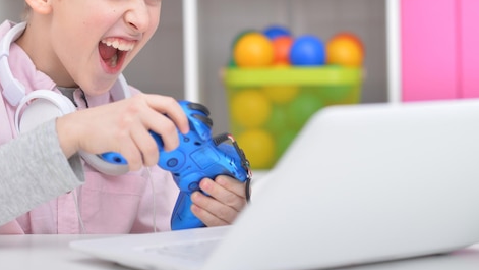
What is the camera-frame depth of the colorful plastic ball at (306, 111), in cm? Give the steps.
Edges: (289, 121), (316, 94)
True size across the view ~ 9.6 cm
Size in pixels = sqrt((316 - 289)**2 + (121 - 94)**2) = 38 px
Focal length ~ 910 px
Depth = focal length * true size / size in pixels = 910 * 9.6 / 38 = 229.9 cm
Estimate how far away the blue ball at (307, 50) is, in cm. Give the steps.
Edges: (288, 52), (325, 52)
True size across the view ~ 9.2 cm
Size in pixels = 325 - 288 = 37 px
Depth = focal length * true size / size in pixels = 910 * 9.2 / 37 = 226.3 cm
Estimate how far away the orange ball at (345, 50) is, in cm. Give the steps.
Edges: (326, 49), (364, 49)
True size across the view ~ 9.6 cm
Size in pixels = 364 - 326 = 38 px
Depth = focal length * true size / size in pixels = 910 * 9.6 / 38 = 229.9 cm
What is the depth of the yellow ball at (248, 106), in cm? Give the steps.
Edges: (230, 108), (271, 108)
True size across the view ~ 10.4 cm
Size in pixels = 271 - 230 = 41 px
Depth = focal length * true size / size in pixels = 910 * 10.4 / 41 = 230.8 cm
